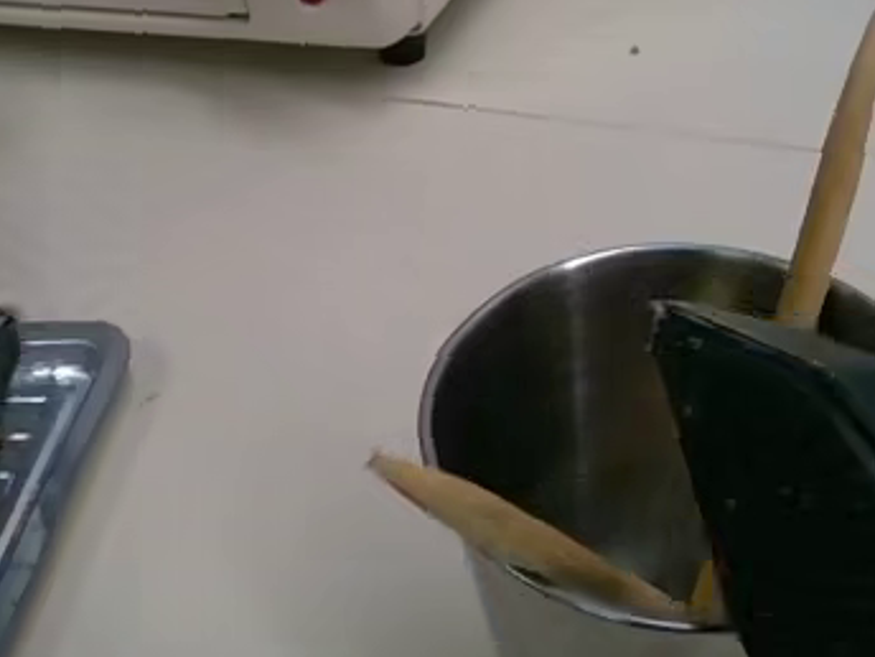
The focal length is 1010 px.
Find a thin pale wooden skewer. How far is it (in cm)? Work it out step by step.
Pixel: (484, 518)
Opposite edges: (373, 459), (648, 612)
Apparent size = sqrt((648 - 373)^2 + (612 - 459)^2) = 315 px
True size: about 3.9 cm
Distance from the camera = focal length * true size / apparent size = 1010 * 3.9 / 315 = 12.5 cm
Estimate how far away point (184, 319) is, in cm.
31.4
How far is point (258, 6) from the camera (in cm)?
36.7
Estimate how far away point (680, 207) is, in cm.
30.4
